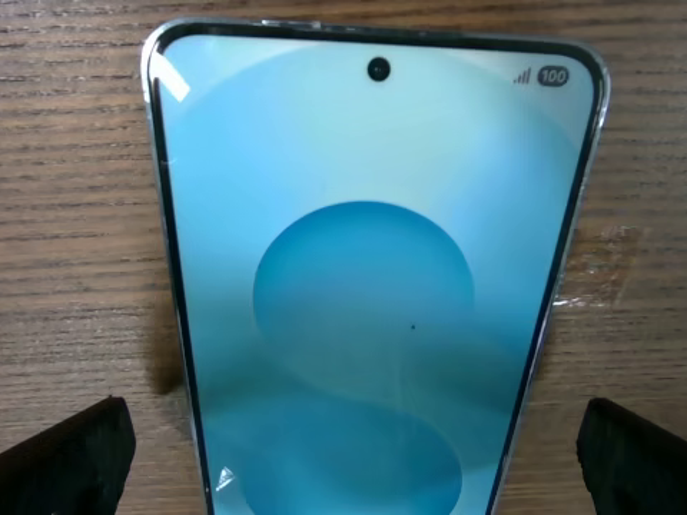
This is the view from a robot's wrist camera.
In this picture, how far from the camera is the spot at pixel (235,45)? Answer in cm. 7.3 cm
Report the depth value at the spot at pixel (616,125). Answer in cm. 8.4 cm
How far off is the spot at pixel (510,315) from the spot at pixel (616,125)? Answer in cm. 4.1 cm
